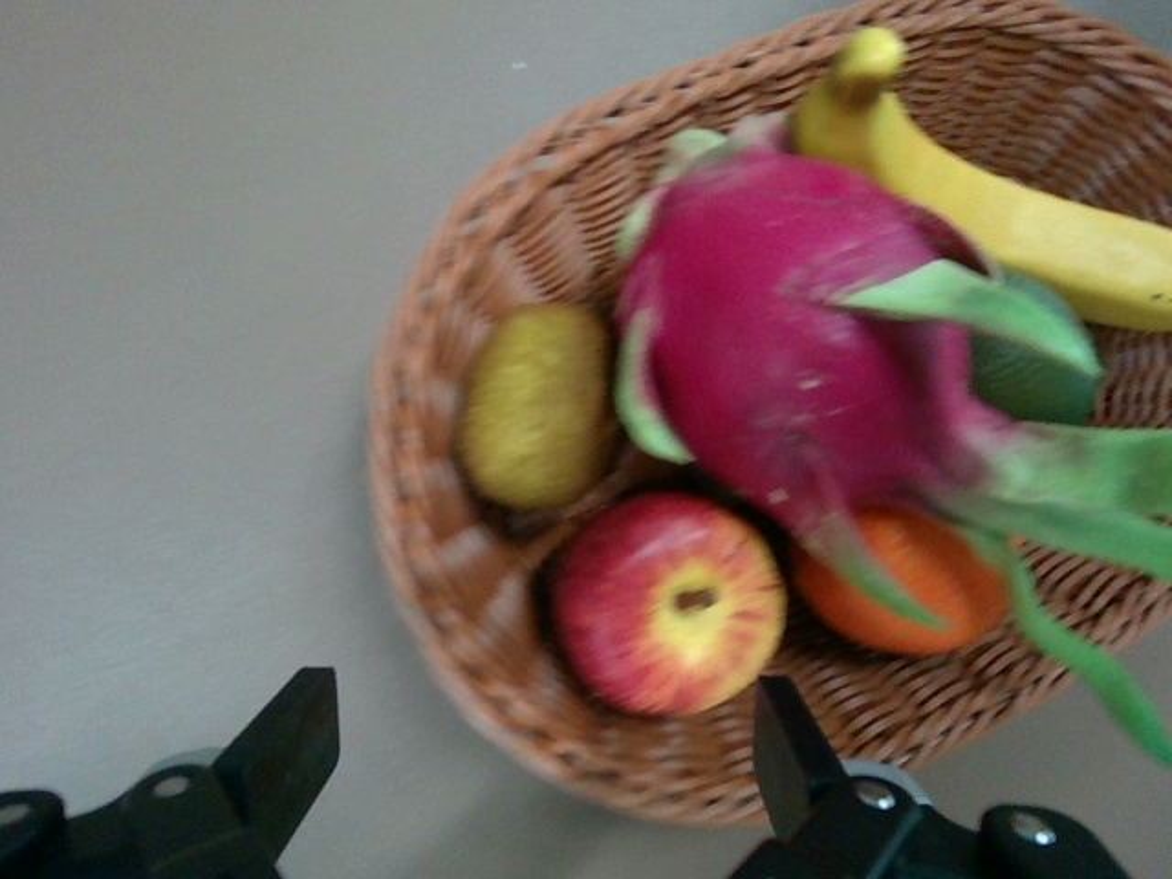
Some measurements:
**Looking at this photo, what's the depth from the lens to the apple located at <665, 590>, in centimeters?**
21.2 centimeters

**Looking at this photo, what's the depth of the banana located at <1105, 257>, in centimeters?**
26.2 centimeters

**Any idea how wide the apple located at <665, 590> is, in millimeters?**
71 millimeters

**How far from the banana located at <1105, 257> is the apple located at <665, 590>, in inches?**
8.3 inches

